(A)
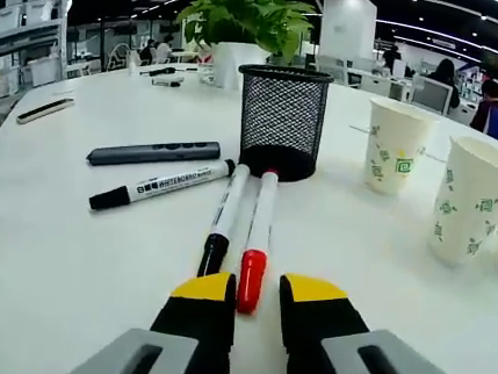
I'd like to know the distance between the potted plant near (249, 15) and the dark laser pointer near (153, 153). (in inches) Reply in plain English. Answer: distance from the potted plant near (249, 15) to the dark laser pointer near (153, 153) is roughly 18.0 inches
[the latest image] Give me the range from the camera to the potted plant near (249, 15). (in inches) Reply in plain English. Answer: The distance from the camera to the potted plant near (249, 15) is 18.9 inches.
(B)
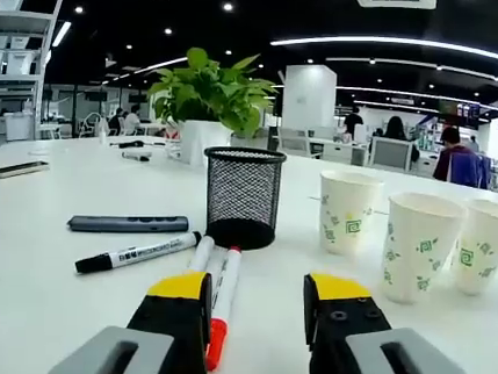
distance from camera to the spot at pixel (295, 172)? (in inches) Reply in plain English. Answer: The spot at pixel (295, 172) has a depth from the camera of 28.6 inches.
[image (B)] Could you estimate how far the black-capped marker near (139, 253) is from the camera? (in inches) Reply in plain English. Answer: The depth of the black-capped marker near (139, 253) is 7.9 inches.
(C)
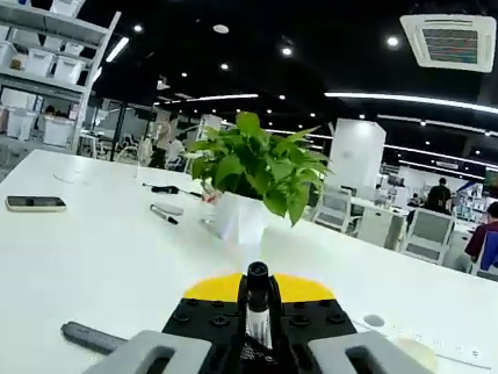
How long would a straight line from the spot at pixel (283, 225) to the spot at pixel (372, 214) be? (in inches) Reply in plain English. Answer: The real-world distance between the spot at pixel (283, 225) and the spot at pixel (372, 214) is approximately 93.8 inches.
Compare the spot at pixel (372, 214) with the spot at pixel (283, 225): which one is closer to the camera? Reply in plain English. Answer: Between the spot at pixel (283, 225) and the spot at pixel (372, 214), the nearer to the camera turns out to be the spot at pixel (283, 225).
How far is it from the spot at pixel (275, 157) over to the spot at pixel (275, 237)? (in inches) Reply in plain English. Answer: The spot at pixel (275, 157) and the spot at pixel (275, 237) sit about 11.4 inches from each other.
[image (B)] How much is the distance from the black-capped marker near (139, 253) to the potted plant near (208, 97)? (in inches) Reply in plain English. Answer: The distance from the black-capped marker near (139, 253) to the potted plant near (208, 97) is 19.6 inches.
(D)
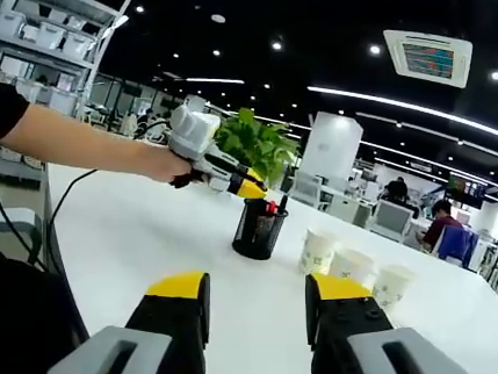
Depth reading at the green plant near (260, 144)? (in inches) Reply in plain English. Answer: The green plant near (260, 144) appears at a camera distance of 32.9 inches.
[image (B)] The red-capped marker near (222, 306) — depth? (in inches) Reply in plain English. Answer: The distance from the camera to the red-capped marker near (222, 306) is 6.3 inches.
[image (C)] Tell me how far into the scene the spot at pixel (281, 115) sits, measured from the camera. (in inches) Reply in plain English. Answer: The camera sees the spot at pixel (281, 115) at a depth of 188.7 inches.
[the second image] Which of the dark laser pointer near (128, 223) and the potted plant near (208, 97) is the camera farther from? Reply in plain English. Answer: As for the dark laser pointer near (128, 223) and the potted plant near (208, 97), the farther away is the potted plant.
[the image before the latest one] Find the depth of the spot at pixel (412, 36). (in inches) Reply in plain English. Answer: As far as I can tell, the spot at pixel (412, 36) is 63.8 inches from the camera.
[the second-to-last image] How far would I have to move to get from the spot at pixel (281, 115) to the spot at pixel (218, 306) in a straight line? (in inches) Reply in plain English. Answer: The straight-line distance between the spot at pixel (281, 115) and the spot at pixel (218, 306) is 196.4 inches.
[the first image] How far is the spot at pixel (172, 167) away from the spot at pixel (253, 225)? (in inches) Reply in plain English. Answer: The segment joining the spot at pixel (172, 167) and the spot at pixel (253, 225) has a length of 4.7 inches.
